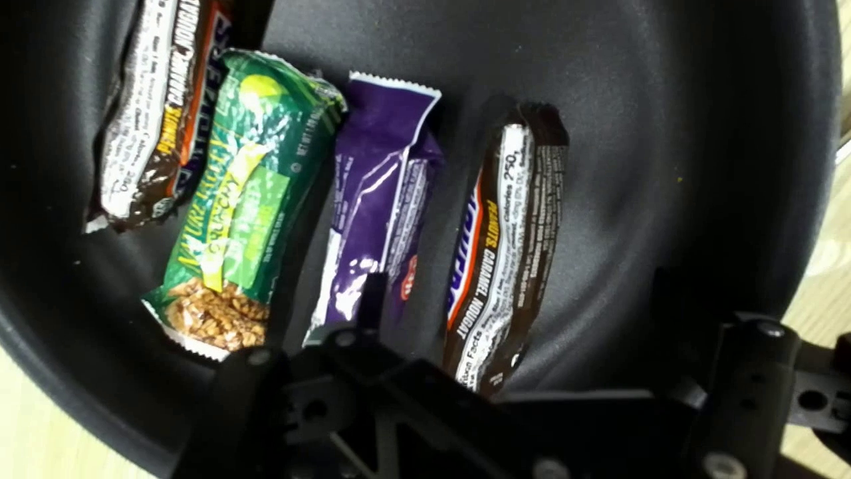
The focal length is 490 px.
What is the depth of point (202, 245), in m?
0.19
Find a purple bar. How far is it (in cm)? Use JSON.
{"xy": [379, 179], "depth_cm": 16.7}
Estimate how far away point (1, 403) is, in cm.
28.2
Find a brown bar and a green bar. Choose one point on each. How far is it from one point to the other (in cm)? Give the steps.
Brown bar: pixel (508, 253), depth ≈ 17.2 cm
Green bar: pixel (252, 179), depth ≈ 17.9 cm
Offset across the image ≈ 9.7 cm
Depth offset = 17.9 - 17.2 = 0.7 cm
Total distance = √(offset across the image² + depth offset²) = √(9.7² + 0.7²) = 9.7 cm
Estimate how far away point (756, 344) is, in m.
0.11
